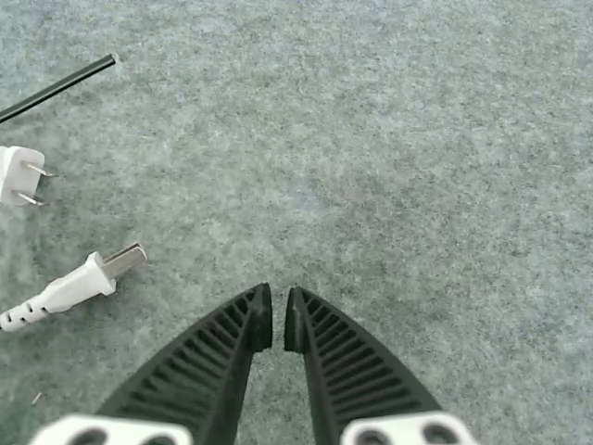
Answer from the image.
closer to camera: the loose two-prong plug at [79, 279] or pixel [354, 42]?
A. the loose two-prong plug at [79, 279]
B. pixel [354, 42]
A.
At what distance from the camera does pixel [65, 265] appear?
A. 92mm
B. 49mm
C. 175mm
C.
Roughly how far is pixel [278, 69] from the loose two-prong plug at [79, 279] in the actual scene?
A. 154mm
B. 80mm
C. 570mm
D. 296mm
A.
What distance separates pixel [417, 276] from the camera?
A. 191mm
B. 377mm
A.
